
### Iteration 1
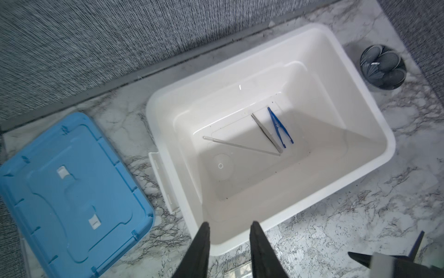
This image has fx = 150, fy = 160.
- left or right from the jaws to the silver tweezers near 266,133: right

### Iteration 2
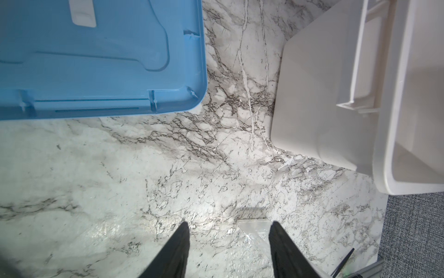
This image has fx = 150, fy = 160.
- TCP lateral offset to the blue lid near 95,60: left: 14 cm
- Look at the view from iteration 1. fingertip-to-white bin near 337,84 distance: 30 cm
